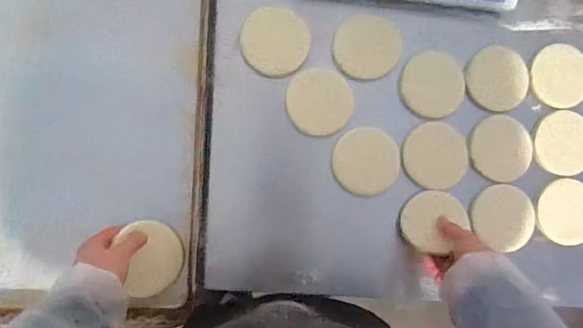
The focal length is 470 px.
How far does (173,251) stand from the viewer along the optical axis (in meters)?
0.68

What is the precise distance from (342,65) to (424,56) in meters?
0.13

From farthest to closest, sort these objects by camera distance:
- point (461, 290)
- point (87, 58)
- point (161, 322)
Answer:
1. point (87, 58)
2. point (161, 322)
3. point (461, 290)

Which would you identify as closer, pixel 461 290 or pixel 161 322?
pixel 461 290

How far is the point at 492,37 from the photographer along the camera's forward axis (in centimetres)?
73.0

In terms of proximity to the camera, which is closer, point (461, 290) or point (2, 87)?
point (461, 290)

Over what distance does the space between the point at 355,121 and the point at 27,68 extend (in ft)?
1.55

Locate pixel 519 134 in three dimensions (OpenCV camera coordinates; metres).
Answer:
(0.354, -0.045, 0.713)

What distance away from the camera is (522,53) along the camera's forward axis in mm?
722

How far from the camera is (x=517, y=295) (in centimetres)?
51.3

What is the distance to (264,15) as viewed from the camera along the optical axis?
0.70m

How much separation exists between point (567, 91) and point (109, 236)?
2.350 feet

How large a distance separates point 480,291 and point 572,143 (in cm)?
34.1

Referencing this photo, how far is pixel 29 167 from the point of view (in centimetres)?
68.6

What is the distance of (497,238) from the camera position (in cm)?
69.8

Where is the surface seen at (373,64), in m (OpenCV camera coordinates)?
(0.123, -0.150, 0.703)

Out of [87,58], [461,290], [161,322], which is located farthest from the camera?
[87,58]

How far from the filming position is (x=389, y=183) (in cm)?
68.9

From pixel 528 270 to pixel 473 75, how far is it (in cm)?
34.4

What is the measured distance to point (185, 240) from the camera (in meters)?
0.69

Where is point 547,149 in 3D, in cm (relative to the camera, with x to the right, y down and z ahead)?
(40.1, -2.2, 71.8)

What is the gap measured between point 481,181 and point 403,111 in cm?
16.2
